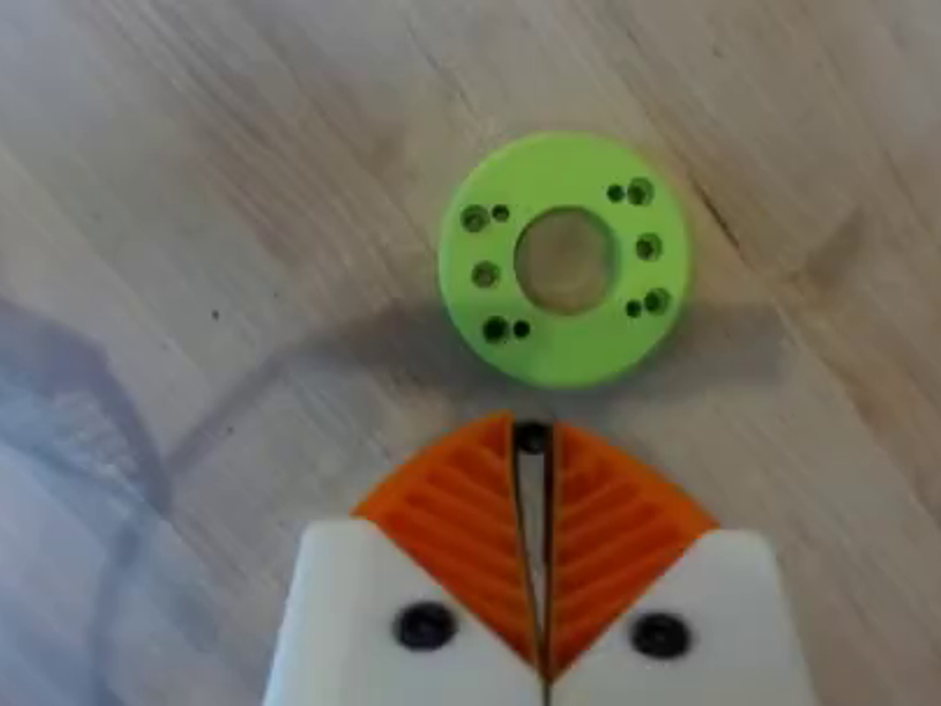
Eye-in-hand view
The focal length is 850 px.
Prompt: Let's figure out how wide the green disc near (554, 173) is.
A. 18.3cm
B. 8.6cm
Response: B. 8.6cm

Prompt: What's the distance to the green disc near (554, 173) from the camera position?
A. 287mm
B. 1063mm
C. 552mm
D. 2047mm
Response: A. 287mm

